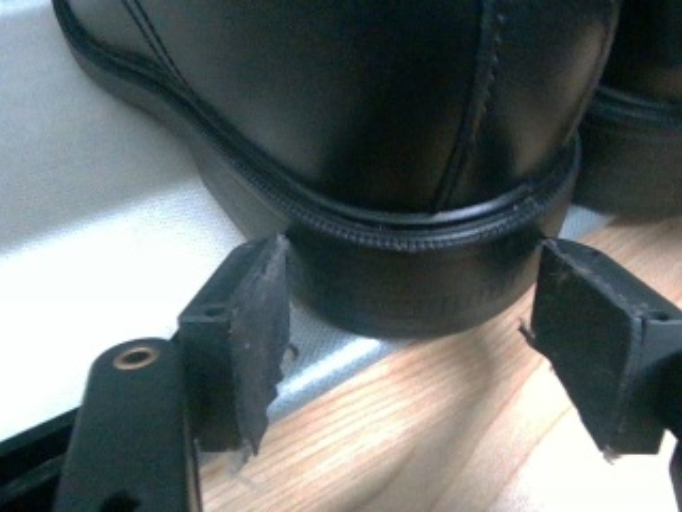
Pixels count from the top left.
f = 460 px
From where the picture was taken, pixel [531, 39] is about 0.074 m away.
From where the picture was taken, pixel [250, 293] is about 0.076 m away.
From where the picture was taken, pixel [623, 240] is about 0.144 m away.
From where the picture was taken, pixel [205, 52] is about 0.103 m away.
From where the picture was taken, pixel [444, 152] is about 0.087 m away.
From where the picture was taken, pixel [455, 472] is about 0.106 m away.
